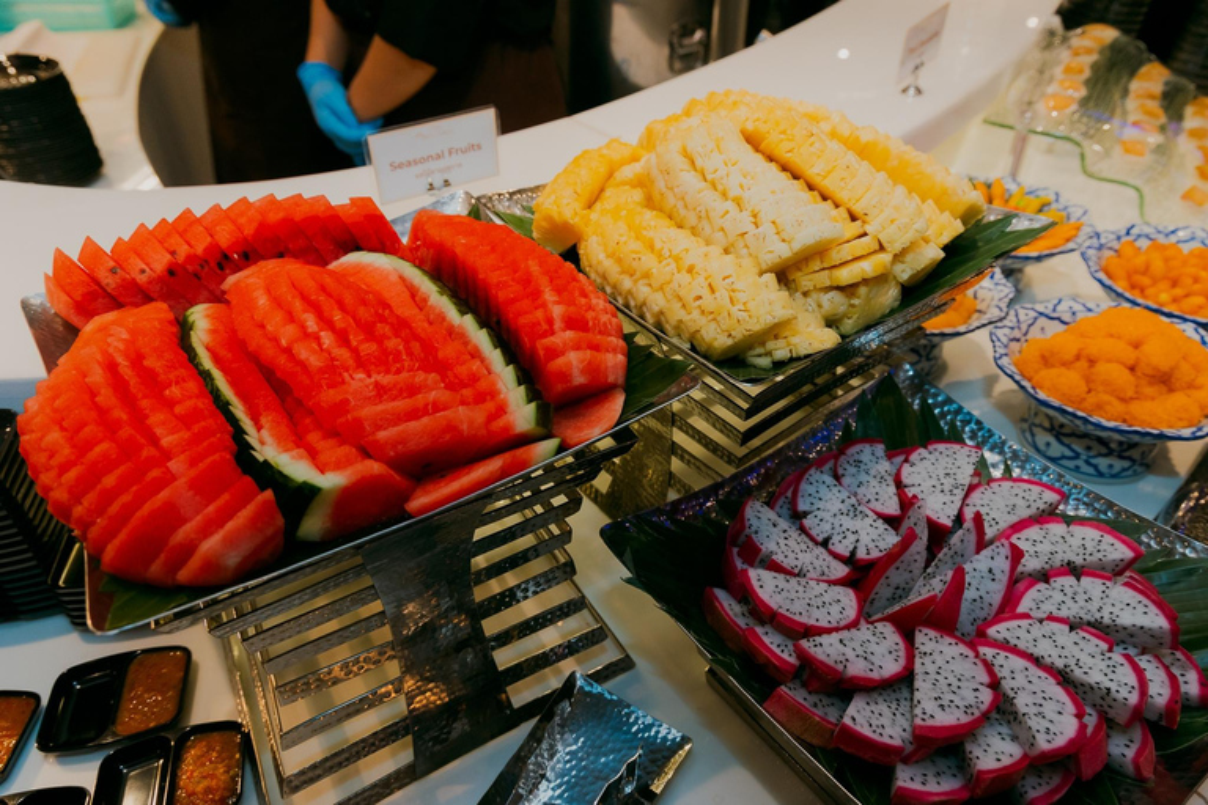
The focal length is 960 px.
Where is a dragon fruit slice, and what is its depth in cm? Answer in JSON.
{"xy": [1035, 703], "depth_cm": 59.8}
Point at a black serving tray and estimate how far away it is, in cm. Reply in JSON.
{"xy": [95, 703], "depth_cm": 68.5}
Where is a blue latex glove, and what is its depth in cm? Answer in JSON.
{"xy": [335, 109], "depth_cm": 133.0}
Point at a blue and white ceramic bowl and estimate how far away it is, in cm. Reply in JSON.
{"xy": [1053, 205], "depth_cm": 113.7}
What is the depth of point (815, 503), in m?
0.73
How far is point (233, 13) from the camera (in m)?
1.48
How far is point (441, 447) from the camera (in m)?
0.58
